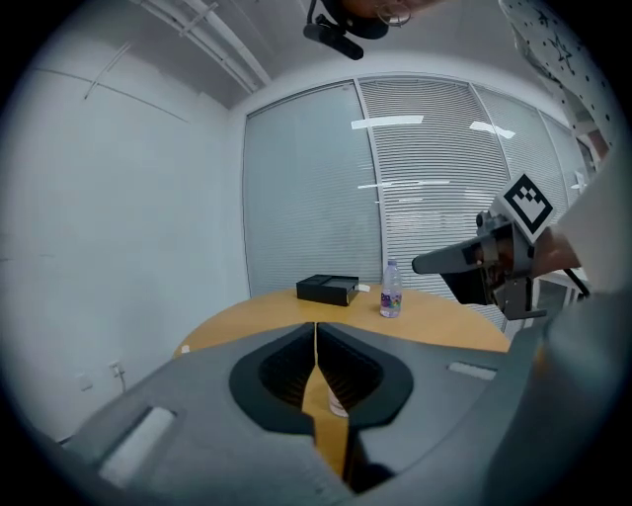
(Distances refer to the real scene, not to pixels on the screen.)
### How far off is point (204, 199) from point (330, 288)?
The actual distance between point (330, 288) and point (204, 199) is close to 129.2 cm.

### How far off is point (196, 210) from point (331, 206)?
The actual distance between point (331, 206) and point (196, 210) is close to 110.1 cm.

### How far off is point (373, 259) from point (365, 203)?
The actual distance between point (365, 203) and point (373, 259) is close to 37.8 cm.

